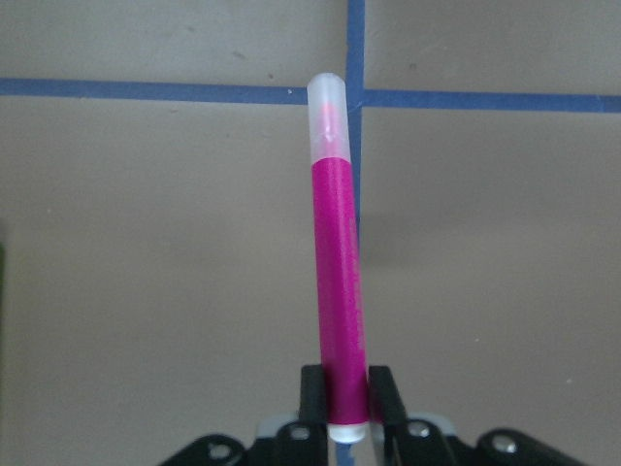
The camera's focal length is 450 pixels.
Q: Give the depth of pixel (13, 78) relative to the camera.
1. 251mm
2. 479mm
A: 1. 251mm
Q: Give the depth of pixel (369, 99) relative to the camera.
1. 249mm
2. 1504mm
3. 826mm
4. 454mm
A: 1. 249mm
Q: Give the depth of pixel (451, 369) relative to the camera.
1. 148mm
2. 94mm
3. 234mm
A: 3. 234mm
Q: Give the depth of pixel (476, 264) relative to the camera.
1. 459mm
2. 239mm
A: 2. 239mm
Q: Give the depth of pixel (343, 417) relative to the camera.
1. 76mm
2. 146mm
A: 2. 146mm
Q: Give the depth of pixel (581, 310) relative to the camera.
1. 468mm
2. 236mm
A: 2. 236mm
